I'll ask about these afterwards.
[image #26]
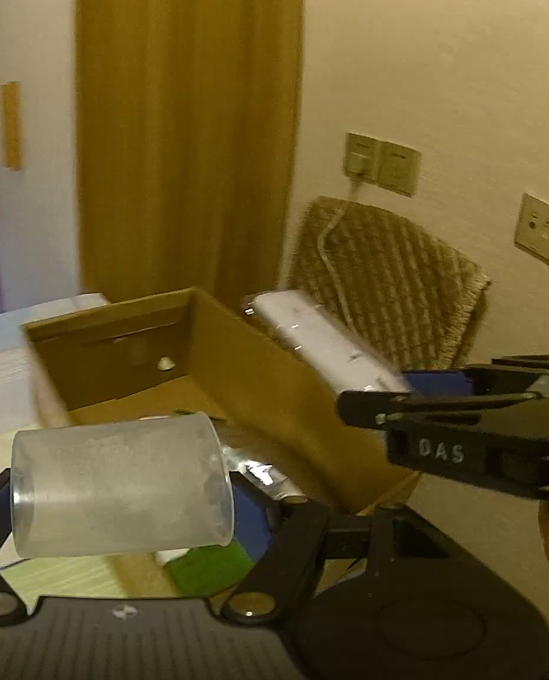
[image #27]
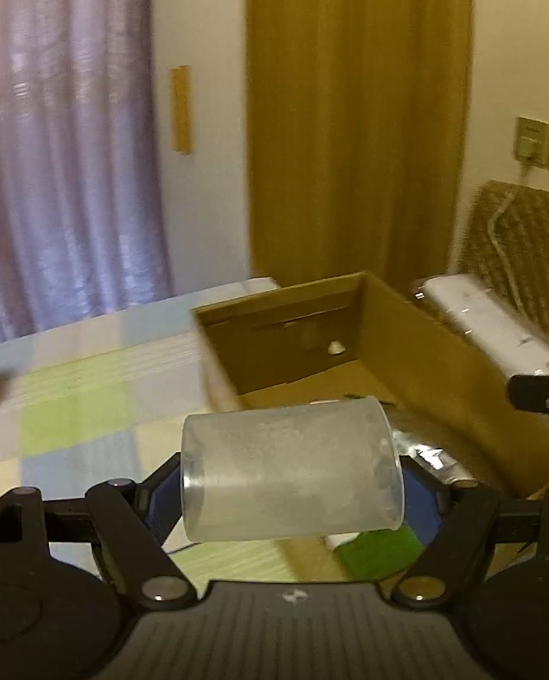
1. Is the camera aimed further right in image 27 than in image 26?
no
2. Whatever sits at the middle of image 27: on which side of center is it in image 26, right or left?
left
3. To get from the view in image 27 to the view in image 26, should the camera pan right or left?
right
